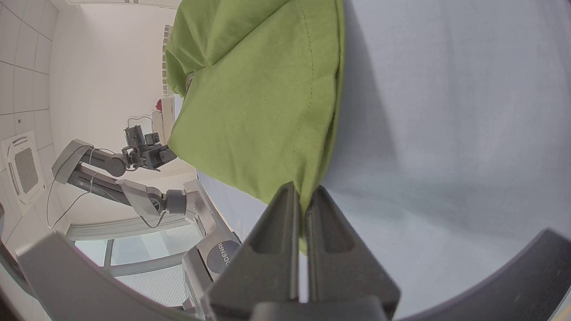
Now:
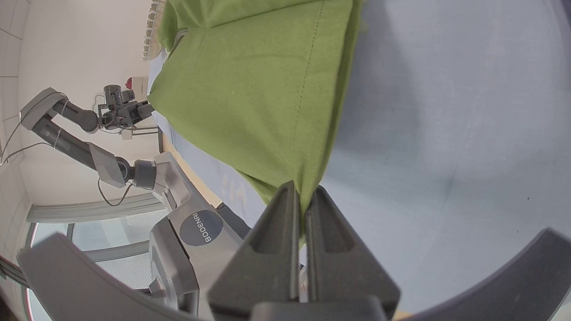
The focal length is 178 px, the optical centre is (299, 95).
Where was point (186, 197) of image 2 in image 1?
[213, 226]
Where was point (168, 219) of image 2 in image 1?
[197, 248]
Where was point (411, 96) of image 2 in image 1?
[365, 224]
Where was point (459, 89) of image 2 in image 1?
[415, 233]
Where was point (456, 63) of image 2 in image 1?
[417, 208]
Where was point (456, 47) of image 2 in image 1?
[419, 191]
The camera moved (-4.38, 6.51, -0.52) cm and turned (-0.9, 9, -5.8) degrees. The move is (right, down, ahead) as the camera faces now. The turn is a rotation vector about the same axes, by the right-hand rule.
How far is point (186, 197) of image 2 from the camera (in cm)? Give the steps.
Same point in image 1: (213, 226)
Lens distortion: too large to triangulate
Estimated depth ≈ 31.5 cm
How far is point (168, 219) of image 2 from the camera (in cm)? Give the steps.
Same point in image 1: (197, 248)
Lens distortion: too large to triangulate
Estimated depth ≈ 24.0 cm
